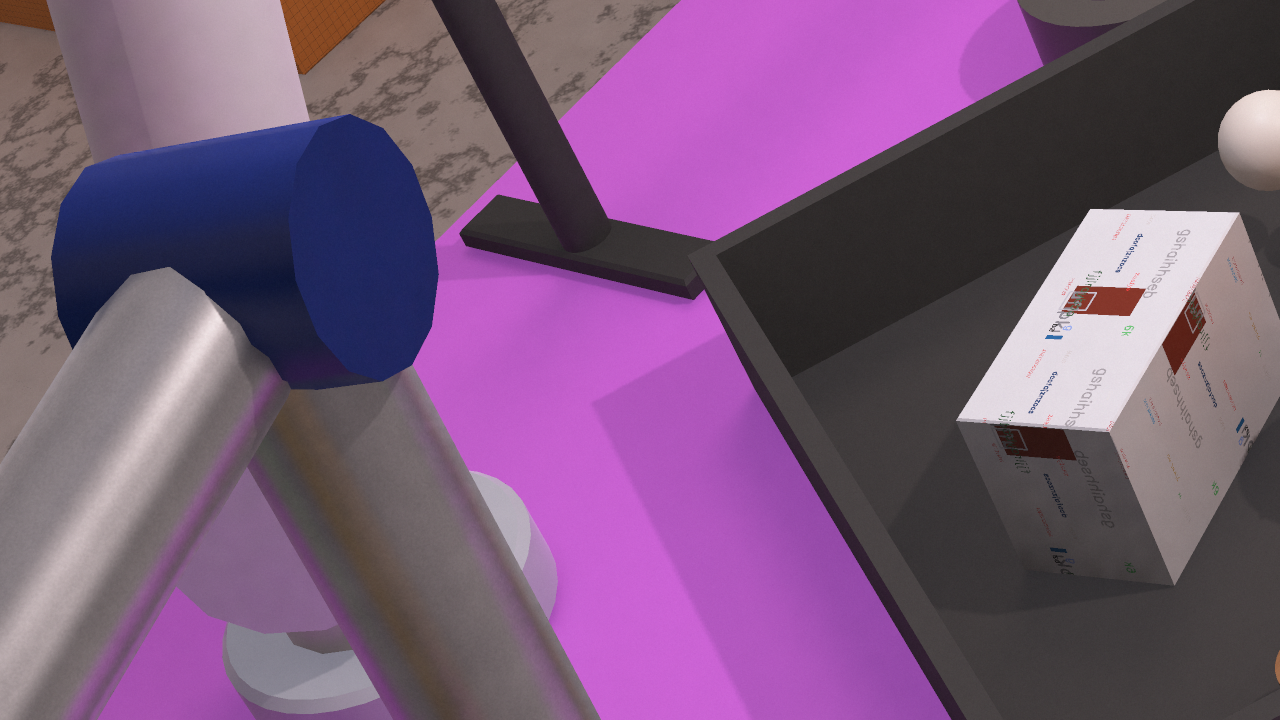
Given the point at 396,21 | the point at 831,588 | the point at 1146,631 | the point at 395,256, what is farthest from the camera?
the point at 396,21

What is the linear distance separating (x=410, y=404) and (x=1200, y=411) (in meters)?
0.480

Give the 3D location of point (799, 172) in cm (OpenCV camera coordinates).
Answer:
(7.4, -8.7, 148.4)

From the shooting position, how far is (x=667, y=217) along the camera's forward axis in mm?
1500

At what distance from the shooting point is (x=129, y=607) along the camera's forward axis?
0.706 metres

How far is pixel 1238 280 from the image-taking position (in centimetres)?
119.1

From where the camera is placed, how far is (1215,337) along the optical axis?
3.868 feet

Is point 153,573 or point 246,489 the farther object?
point 246,489

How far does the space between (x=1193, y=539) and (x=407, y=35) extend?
105.10 inches

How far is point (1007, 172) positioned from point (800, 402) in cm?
17.8

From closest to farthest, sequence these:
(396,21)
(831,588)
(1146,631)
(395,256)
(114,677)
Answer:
(114,677) → (395,256) → (1146,631) → (831,588) → (396,21)

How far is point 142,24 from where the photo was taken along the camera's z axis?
112.0 cm

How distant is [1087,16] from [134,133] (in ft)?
1.495

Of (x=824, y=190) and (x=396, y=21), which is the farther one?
(x=396, y=21)

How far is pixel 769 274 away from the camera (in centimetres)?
133.0

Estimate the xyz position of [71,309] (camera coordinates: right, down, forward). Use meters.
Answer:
(-0.132, -0.012, 0.746)

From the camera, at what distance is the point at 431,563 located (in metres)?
0.782

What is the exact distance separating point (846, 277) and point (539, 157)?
0.598 feet

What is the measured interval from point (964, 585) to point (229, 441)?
53.6cm

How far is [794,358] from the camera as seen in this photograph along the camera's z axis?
1354mm

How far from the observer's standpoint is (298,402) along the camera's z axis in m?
0.752

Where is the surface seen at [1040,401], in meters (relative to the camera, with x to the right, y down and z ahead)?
(0.144, 0.015, 1.149)
